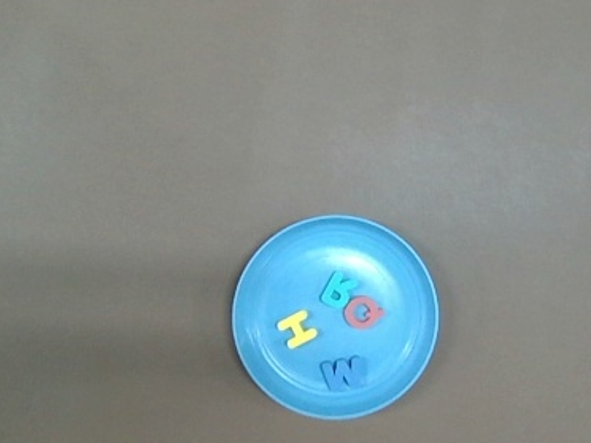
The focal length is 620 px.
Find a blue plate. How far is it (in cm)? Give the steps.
Pixel: (334, 300)
Endpoints: (232, 317), (437, 317)
Size in pixels = 437 − 232 = 205 px
True size ≈ 19.6 cm
Distance = focal length × true size / size in pixels = 620 × 19.6 / 205 = 59.3 cm
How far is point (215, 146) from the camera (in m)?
0.599
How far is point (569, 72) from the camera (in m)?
0.609
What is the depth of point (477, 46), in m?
0.604
